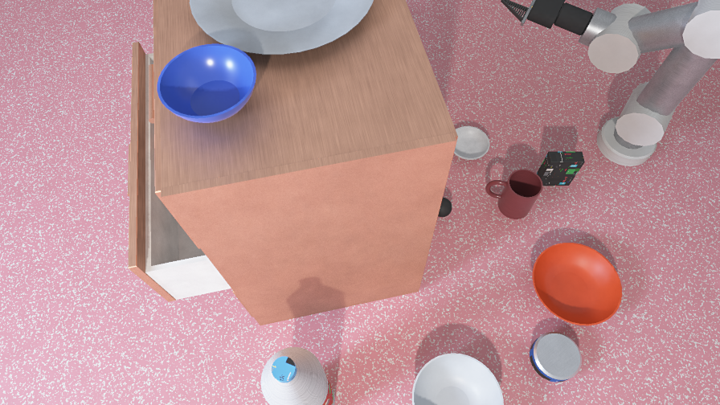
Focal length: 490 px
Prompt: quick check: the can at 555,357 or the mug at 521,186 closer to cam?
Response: The can.

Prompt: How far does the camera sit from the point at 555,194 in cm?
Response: 108.1 centimeters.

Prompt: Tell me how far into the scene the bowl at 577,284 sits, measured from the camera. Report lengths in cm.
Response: 97.7 centimeters.

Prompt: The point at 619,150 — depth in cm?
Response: 109.1 centimeters.

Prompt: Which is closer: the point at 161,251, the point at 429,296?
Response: The point at 161,251.

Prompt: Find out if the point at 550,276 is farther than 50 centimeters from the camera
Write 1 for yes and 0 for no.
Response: 1

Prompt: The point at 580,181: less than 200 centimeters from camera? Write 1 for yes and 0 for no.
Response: 1

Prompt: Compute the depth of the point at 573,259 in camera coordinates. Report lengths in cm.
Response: 99.1 centimeters.

